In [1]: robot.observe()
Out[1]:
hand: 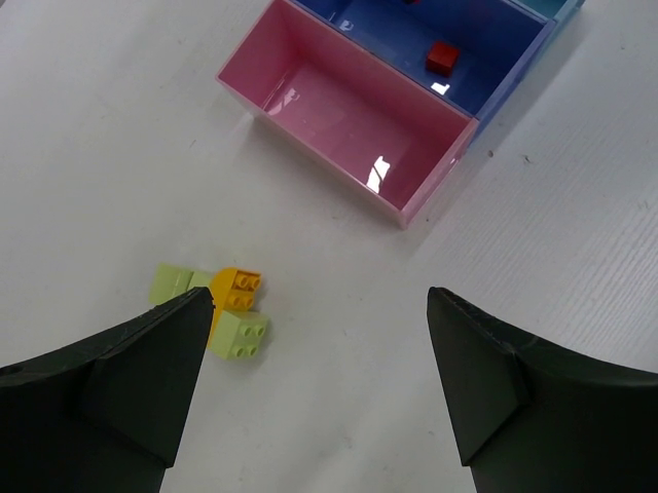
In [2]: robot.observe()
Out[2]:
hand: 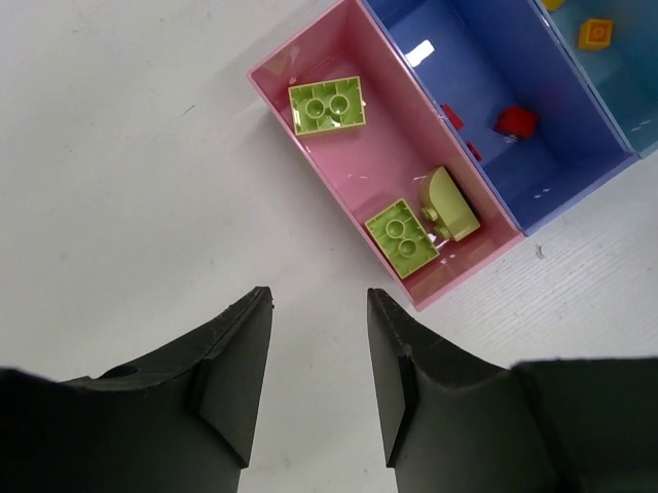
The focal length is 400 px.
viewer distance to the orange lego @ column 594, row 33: 26.8 cm.
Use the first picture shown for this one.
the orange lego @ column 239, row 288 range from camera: 30.4 cm.
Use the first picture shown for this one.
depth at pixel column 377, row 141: 32.6 cm.
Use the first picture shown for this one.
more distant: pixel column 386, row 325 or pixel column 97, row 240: Pixel column 97, row 240.
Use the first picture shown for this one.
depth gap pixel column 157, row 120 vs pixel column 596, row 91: 6.7 cm.
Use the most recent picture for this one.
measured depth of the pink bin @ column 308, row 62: 26.0 cm.
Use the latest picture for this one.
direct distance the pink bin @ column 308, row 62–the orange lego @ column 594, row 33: 19.3 cm.
